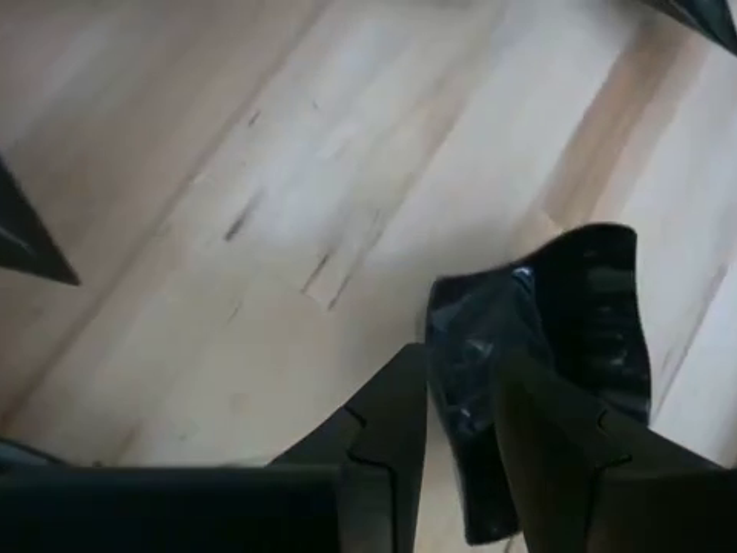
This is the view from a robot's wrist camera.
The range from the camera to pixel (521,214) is 7.1 in.
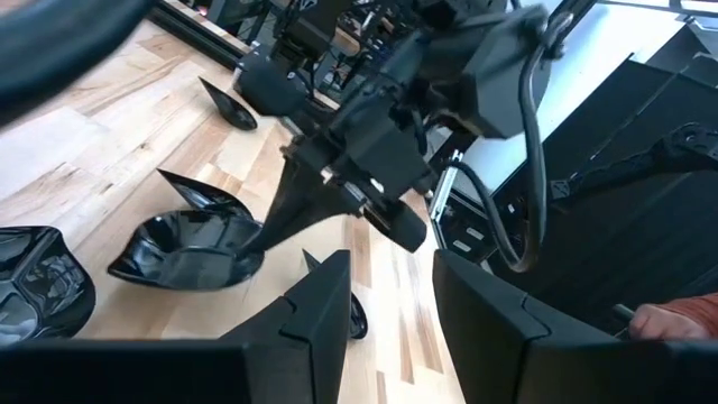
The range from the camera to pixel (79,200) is 11.1 in.
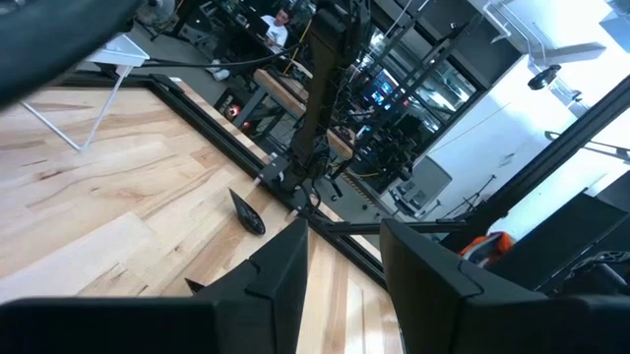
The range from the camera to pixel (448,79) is 140.8 in.
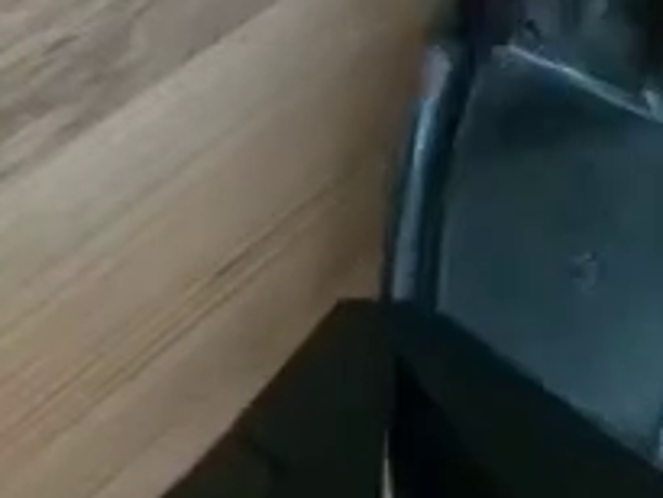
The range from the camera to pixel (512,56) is 5.6 in.
